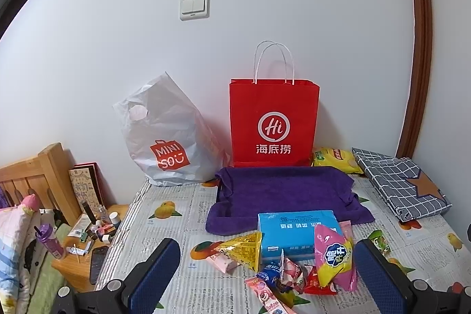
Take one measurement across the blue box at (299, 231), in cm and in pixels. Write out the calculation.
Real size ≈ 9.2 cm
Edge pixels: (298, 211), (301, 259)
Apparent size = √((301 − 298)² + (259 − 211)²) = 48 px
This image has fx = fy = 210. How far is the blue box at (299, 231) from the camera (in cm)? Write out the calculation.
Depth = focal length × real size / apparent size = 210 × 9.2 / 48 = 40.2 cm
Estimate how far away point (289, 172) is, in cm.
60.6
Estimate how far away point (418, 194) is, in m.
0.534
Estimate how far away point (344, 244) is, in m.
0.316
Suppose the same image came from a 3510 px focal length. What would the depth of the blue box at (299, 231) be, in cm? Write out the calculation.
Depth = focal length × real size / apparent size = 3510 × 9.2 / 48 = 672.7 cm
